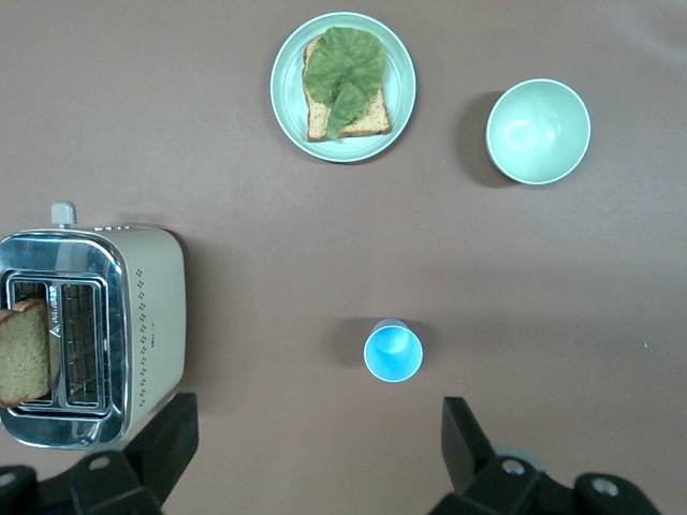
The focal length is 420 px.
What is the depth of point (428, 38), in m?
0.58
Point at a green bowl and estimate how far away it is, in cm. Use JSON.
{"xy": [538, 126], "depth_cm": 58.0}
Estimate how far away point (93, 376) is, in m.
0.47
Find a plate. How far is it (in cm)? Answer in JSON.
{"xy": [290, 104], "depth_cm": 58.4}
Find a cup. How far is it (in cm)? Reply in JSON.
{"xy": [392, 353], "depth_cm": 62.0}
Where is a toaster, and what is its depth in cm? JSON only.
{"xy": [111, 284], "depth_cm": 44.6}
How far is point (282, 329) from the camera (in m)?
0.63
